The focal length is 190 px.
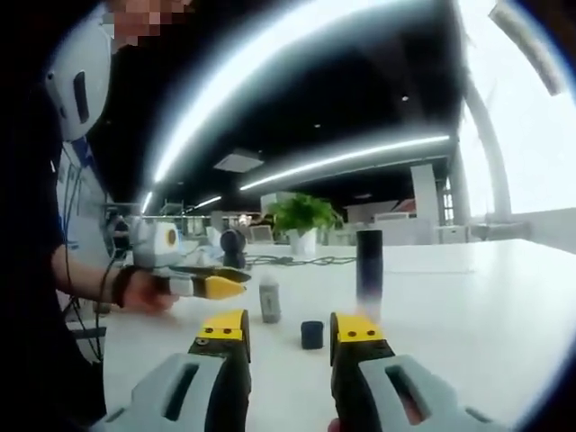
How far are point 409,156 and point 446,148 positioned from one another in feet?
3.52

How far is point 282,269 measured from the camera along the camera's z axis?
1.999ft

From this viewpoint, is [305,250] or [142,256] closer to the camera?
[142,256]

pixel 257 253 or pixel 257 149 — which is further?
pixel 257 149

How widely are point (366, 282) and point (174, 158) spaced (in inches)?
175.57

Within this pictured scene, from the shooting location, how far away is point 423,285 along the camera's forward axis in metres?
0.31

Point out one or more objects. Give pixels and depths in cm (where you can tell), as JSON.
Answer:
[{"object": "person", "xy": [54, 270]}, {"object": "bottle", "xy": [269, 300], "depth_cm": 23.6}, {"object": "potted plant", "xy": [301, 221], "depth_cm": 91.7}, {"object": "cap", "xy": [311, 334], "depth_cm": 17.0}]

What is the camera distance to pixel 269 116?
266.8 centimetres

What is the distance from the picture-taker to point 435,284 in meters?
0.29

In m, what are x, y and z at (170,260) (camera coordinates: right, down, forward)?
(-0.190, 0.057, 0.237)

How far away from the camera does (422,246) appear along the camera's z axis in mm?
872

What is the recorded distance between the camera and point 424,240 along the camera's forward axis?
1.11m

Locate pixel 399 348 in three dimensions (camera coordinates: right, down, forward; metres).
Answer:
(0.101, 0.125, 0.139)

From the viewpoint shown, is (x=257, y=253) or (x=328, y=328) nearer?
(x=328, y=328)

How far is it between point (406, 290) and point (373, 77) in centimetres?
261.0

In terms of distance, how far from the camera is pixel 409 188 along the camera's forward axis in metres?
4.74

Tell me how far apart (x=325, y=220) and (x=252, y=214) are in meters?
4.61

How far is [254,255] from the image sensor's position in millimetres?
978
